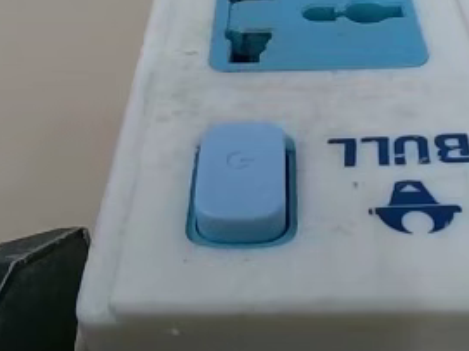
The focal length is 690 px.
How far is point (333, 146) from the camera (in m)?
0.085
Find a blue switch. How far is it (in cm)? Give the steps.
Location: (241, 187)
Endpoints: (194, 183), (286, 183)
Size in the image = 286 - 194 = 92 px
Physical size ≈ 1.0 cm
Depth = focal length * physical size / size in the image = 690 * 1.0 / 92 = 7.5 cm
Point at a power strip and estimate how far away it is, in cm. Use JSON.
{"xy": [333, 244], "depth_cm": 7.4}
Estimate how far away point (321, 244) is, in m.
0.074
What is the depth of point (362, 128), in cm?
8.8
